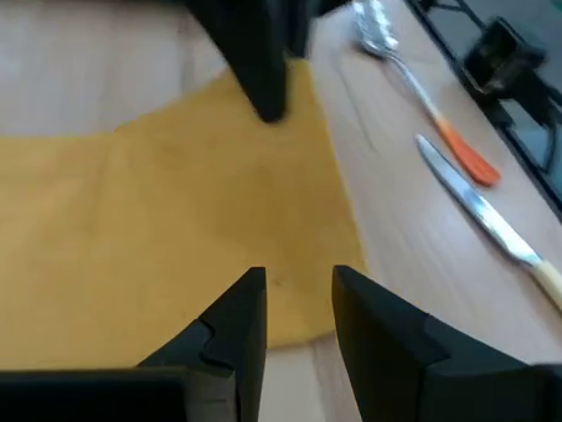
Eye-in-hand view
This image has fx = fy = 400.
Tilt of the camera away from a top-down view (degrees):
39
